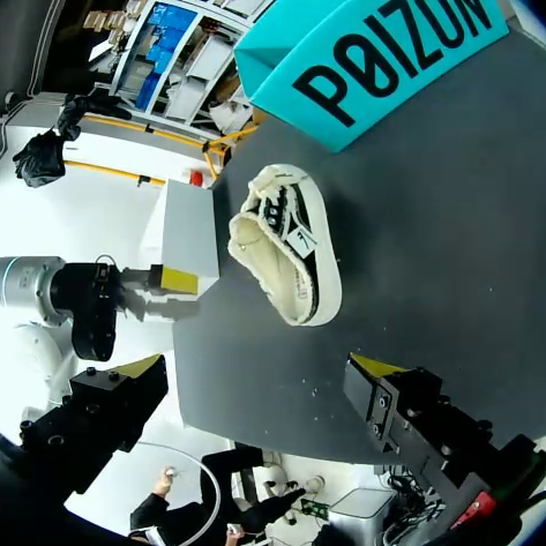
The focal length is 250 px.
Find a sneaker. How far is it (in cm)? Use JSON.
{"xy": [288, 247], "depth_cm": 27.4}
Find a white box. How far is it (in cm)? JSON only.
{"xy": [189, 241], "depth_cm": 56.4}
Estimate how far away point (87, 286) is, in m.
0.226
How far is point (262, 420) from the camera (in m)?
0.369
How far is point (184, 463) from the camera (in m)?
1.362
